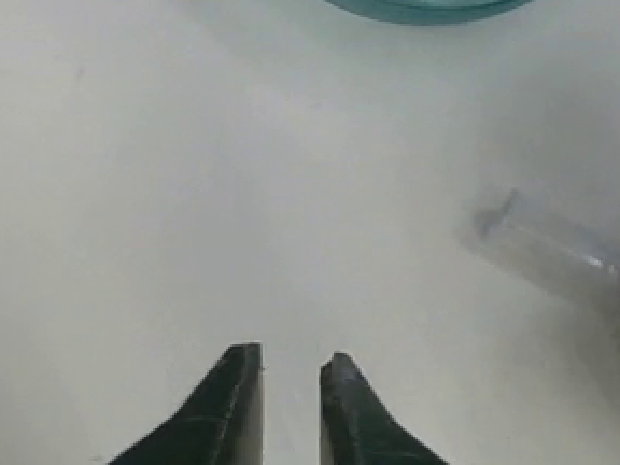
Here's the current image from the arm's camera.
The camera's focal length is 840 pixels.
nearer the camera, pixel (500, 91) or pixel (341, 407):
Pixel (341, 407)
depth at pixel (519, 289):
37.4 cm
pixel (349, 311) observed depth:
37.4 cm
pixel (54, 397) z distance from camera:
37.0 cm
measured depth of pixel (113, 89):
39.6 cm
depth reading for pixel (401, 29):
39.8 cm
